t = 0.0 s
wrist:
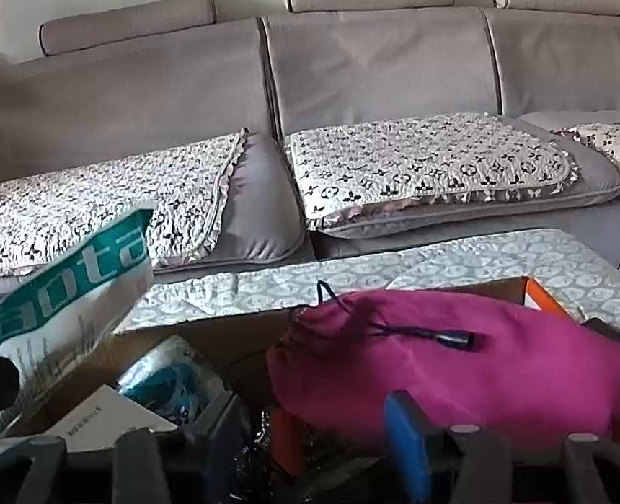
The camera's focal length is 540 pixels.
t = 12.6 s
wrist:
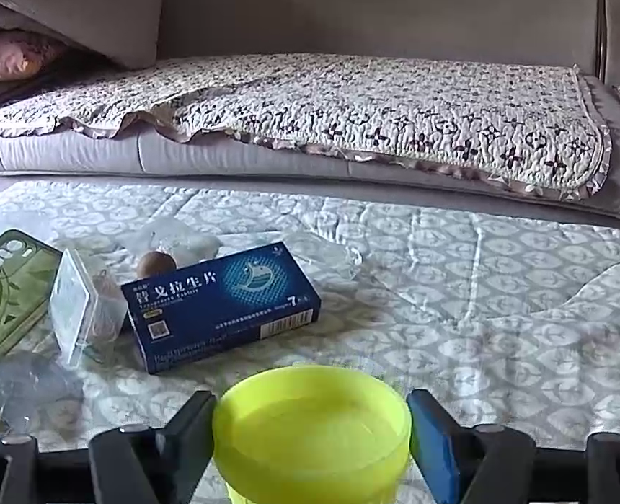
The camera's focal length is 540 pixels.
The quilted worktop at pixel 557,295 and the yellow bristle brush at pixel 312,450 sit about 21.1cm from each other.
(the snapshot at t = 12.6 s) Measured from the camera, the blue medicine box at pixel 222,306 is 24.9cm away.
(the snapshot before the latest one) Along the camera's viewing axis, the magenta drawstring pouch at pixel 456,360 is 14.7cm out.
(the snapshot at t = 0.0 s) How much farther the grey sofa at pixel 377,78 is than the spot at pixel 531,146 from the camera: 42.6cm.
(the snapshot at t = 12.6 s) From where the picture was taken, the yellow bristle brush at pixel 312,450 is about 10.8cm away.
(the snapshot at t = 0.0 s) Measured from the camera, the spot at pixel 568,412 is 12.3cm away.
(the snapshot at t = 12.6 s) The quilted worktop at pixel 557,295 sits 27.1cm from the camera.
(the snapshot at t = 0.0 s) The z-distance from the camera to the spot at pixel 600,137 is 97.6cm.
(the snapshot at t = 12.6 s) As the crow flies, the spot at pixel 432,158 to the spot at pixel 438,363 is 45.1cm.
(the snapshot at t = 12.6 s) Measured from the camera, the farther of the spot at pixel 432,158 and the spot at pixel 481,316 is the spot at pixel 432,158.
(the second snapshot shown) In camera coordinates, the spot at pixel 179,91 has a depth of 86.3cm.
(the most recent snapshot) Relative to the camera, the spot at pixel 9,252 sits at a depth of 28.3cm.
